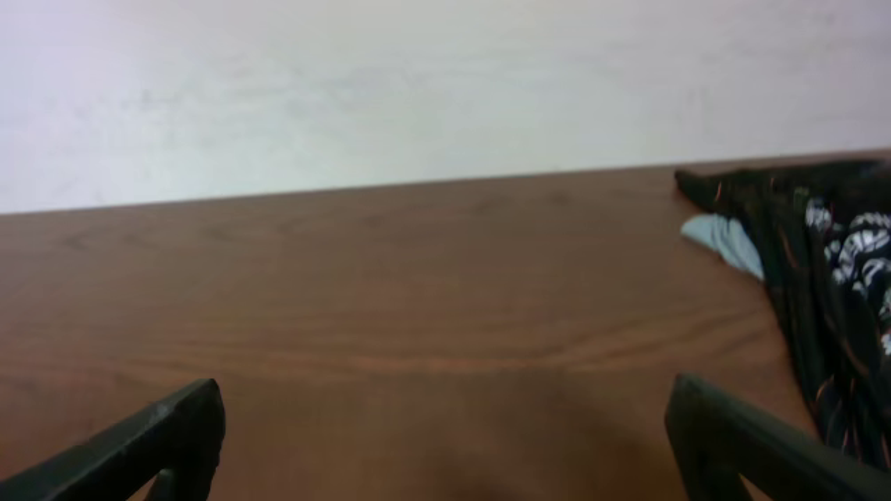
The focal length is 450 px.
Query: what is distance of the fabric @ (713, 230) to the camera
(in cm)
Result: approx. 41.1 cm
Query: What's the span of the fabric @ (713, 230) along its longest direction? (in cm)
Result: approx. 7.2 cm
